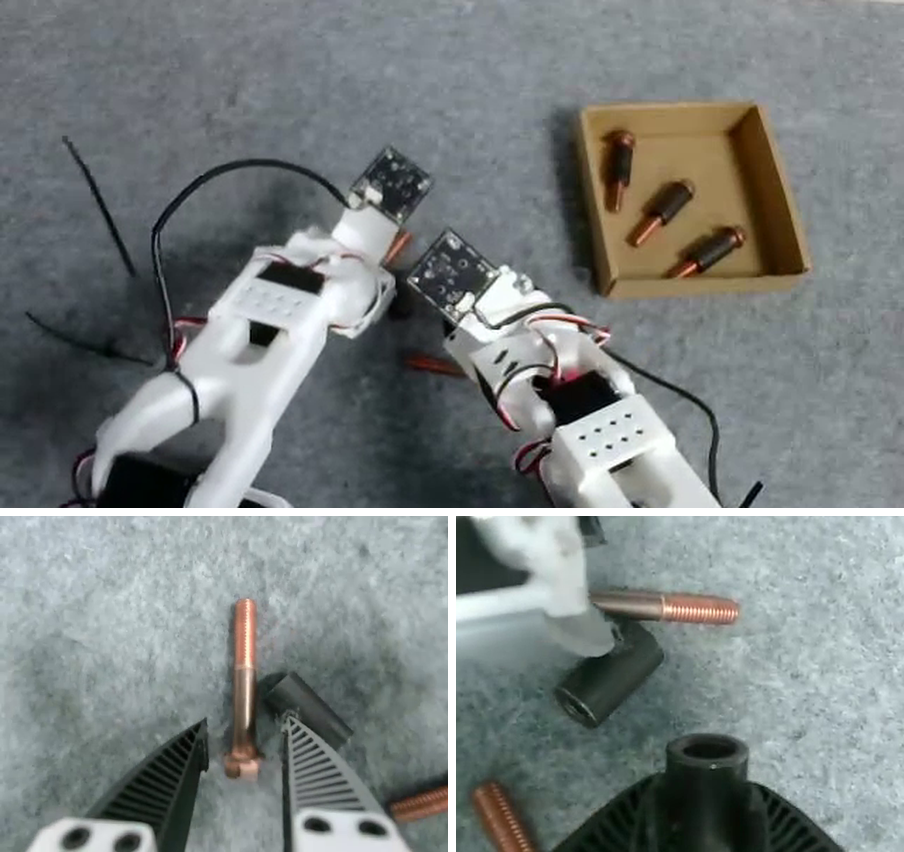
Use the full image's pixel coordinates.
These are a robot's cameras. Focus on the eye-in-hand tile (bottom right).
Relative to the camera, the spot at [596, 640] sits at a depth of 14.5 cm.
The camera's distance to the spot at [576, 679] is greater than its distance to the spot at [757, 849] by 5.1 cm.
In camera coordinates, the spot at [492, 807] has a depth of 15.4 cm.
